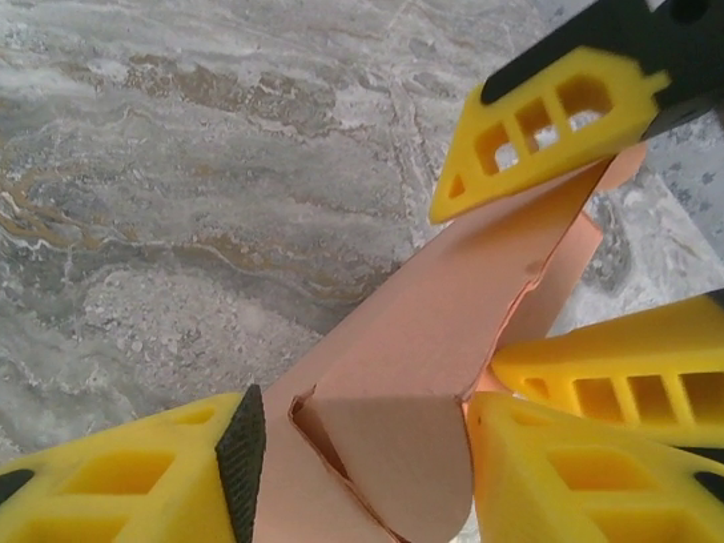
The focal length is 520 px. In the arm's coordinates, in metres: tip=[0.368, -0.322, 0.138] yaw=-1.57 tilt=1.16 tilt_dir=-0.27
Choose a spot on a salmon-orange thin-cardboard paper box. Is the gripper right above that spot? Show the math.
Salmon-orange thin-cardboard paper box: pixel (369, 457)
Spot straight below the gripper: (361, 420)
Error right in the image ≈ 0.008 m
Error up in the image ≈ -0.003 m
Image right, in the arm's axes = (cos(yaw), sin(yaw)) = (cos(-1.57), sin(-1.57)) = (0.001, -1.000)
Image up, in the arm's axes = (-sin(yaw), cos(yaw)) = (1.000, 0.001)
Move = error right × image right + error up × image up = 0.008 × (0.001, -1.000) + (-0.003) × (1.000, 0.001) = (-0.003, -0.008) m
New position = tip + move = (0.368, -0.322) + (-0.003, -0.008) = (0.365, -0.330) m
Distance to move = √((-0.003)² + (-0.008)²) = 0.009 m
Lined up (within 0.02 m)? 0.009 < 0.02, so yes
